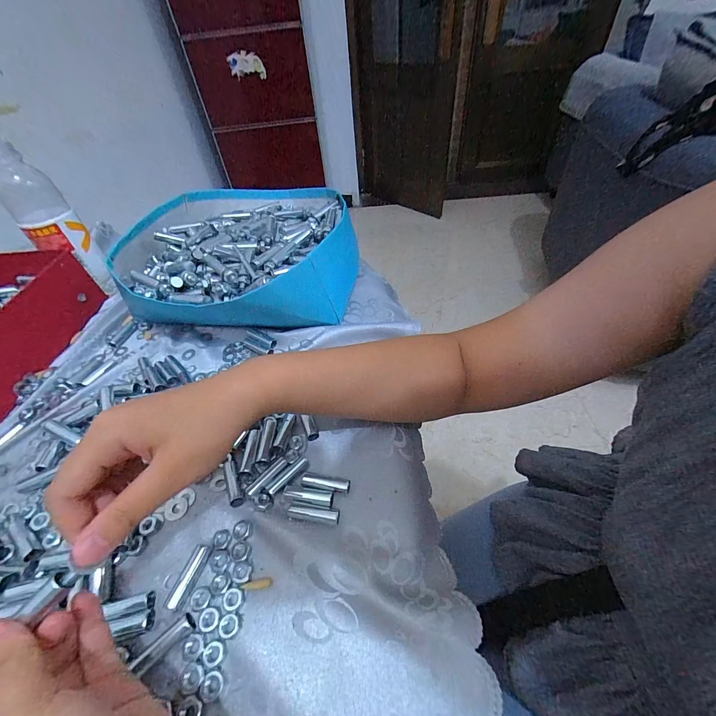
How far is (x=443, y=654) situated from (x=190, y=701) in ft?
0.49

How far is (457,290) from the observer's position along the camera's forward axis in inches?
67.24

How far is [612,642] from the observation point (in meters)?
0.28

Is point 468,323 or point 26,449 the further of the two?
point 468,323

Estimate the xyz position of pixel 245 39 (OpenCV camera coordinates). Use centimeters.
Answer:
(-42.6, -120.5, 123.5)

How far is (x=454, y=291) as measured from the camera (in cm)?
170.3

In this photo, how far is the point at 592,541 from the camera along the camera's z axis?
12.60 inches

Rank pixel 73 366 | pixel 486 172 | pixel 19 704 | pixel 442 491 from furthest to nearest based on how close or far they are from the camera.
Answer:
pixel 486 172 → pixel 442 491 → pixel 73 366 → pixel 19 704

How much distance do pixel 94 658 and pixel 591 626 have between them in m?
0.38

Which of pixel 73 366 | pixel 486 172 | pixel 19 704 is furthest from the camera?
pixel 486 172

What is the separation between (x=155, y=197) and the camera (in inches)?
58.45

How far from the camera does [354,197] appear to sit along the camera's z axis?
8.576ft

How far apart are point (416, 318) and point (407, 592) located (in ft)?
4.70

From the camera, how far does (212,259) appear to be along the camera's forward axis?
36.3 centimetres

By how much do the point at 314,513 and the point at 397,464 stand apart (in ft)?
0.26

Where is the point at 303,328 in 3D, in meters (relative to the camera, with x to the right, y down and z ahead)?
(-0.064, -0.035, 0.385)

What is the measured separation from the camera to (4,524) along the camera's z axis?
262 mm

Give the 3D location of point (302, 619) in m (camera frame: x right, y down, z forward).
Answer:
(-0.036, 0.169, 0.212)

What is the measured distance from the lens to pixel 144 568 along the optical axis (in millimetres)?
237

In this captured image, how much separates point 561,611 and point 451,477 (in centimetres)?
71.5

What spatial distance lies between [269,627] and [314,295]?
0.938 feet

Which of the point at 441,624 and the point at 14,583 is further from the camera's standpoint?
the point at 14,583

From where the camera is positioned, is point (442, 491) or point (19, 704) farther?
point (442, 491)
